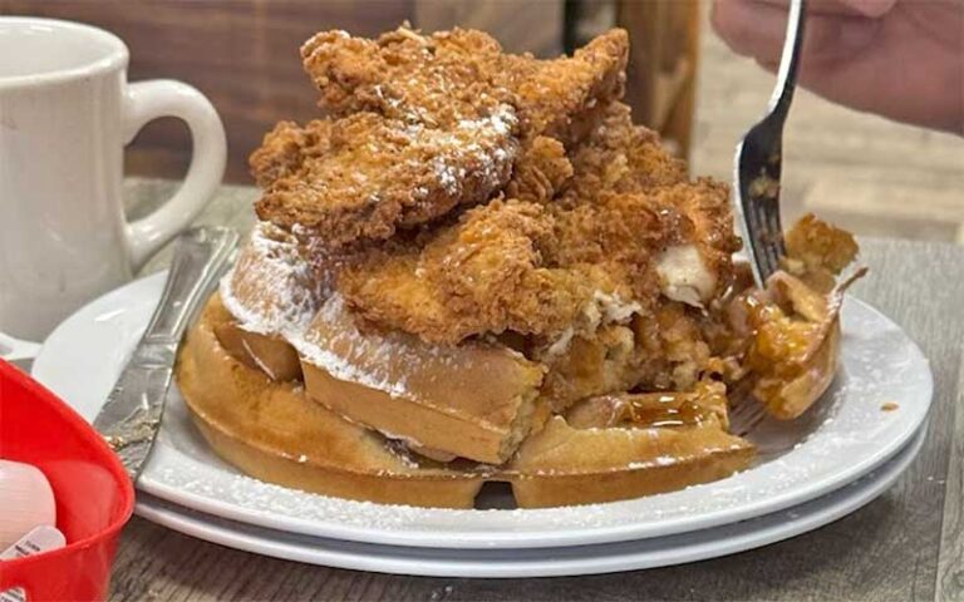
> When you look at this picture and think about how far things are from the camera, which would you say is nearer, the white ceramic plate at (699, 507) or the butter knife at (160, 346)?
the white ceramic plate
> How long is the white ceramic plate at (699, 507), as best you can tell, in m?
0.254 m
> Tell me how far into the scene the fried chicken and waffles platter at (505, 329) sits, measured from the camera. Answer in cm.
63.8 cm
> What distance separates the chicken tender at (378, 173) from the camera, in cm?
65.3 cm
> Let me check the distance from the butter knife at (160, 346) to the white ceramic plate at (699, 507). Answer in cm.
20.2 cm
